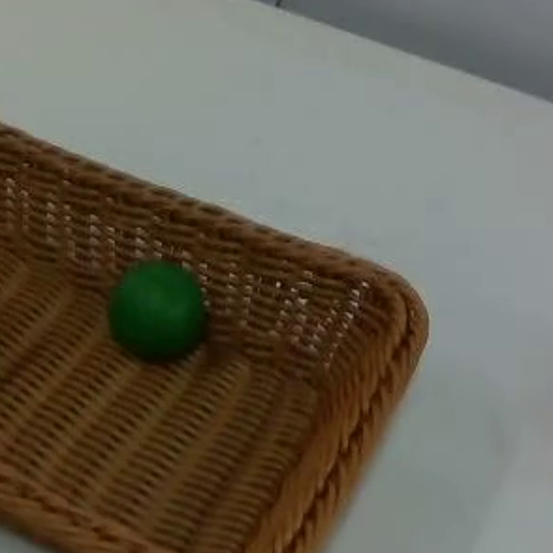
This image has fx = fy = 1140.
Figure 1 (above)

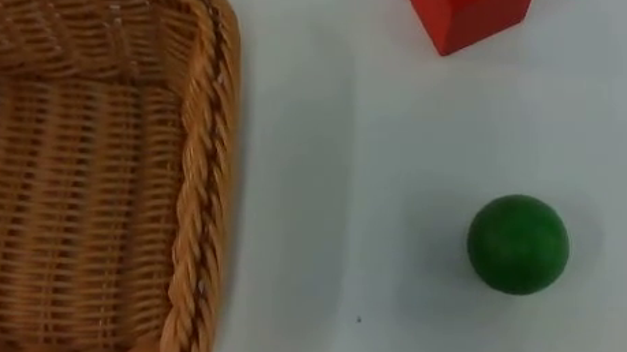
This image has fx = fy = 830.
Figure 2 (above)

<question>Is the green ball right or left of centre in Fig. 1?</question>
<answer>left</answer>
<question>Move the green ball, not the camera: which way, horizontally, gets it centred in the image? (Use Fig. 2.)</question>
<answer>left</answer>
